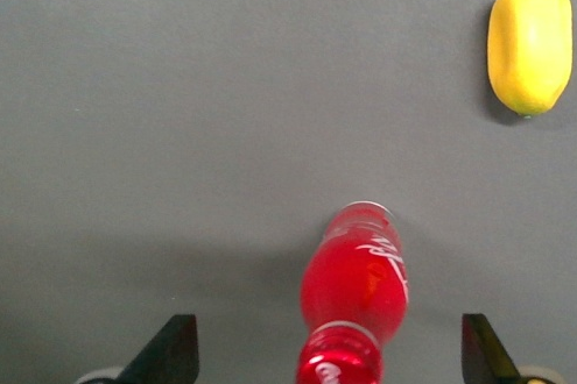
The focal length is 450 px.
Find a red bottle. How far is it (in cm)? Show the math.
Pixel: (353, 288)
Endpoints: (302, 311), (402, 317)
Span in pixels = sqrt((402 - 302)^2 + (317 - 311)^2) = 100 px
Actual span: about 4.2 cm
Depth = focal length * actual span / span in pixels = 450 * 4.2 / 100 = 18.9 cm
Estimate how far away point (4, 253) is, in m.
0.337
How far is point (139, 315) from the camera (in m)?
0.338
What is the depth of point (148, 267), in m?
0.333
